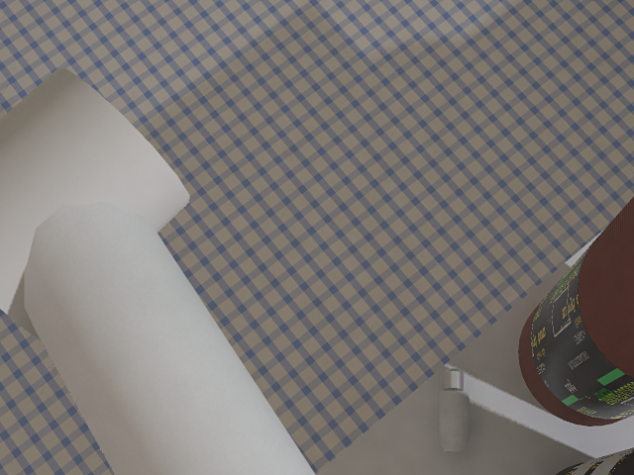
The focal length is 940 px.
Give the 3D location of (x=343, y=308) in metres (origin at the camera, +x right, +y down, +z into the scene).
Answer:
(0.038, 0.103, 1.362)

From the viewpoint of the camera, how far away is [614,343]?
0.413 metres

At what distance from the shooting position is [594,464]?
47.7cm

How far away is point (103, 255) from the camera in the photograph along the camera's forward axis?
28.3 cm

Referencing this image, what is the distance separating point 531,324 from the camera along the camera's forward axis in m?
0.559

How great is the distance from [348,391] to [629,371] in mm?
921

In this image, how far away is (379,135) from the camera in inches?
56.80

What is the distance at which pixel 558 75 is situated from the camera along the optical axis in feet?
4.814

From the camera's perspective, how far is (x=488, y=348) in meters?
0.592

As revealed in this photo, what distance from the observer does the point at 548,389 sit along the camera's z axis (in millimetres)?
545

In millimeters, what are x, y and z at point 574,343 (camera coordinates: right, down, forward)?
(128, 53, 463)

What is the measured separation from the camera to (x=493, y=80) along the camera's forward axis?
1467mm

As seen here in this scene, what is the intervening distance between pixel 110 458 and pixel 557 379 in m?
0.316

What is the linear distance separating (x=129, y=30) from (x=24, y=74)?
17.6cm

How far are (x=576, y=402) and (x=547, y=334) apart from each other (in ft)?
0.152

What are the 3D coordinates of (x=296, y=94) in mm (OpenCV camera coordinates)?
(-31, -223, 1466)

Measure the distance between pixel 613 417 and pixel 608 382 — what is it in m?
0.083
